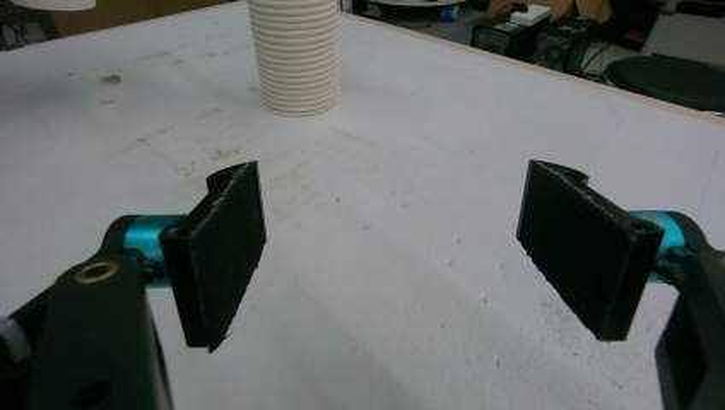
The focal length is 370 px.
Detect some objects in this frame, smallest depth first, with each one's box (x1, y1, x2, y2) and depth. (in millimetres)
- white ribbed cup: [248, 0, 339, 116]; 290 mm
- black stool: [604, 56, 725, 113]; 887 mm

